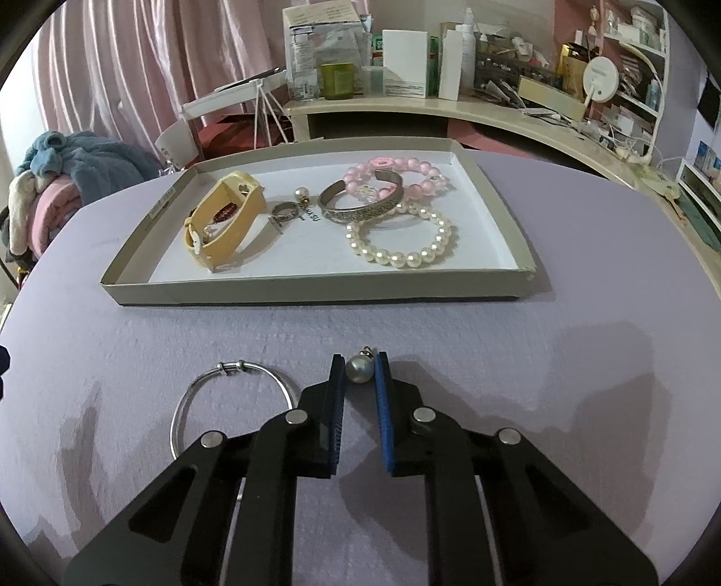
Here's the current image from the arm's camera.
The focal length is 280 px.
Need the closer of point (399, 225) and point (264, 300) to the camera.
point (264, 300)
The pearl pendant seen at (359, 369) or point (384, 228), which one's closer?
the pearl pendant seen at (359, 369)
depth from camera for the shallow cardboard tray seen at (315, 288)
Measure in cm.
14.1 centimetres
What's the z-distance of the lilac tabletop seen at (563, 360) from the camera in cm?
12.1 centimetres
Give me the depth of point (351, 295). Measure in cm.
14.6 centimetres
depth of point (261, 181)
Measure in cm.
25.7 centimetres
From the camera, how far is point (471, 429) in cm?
10.7 centimetres
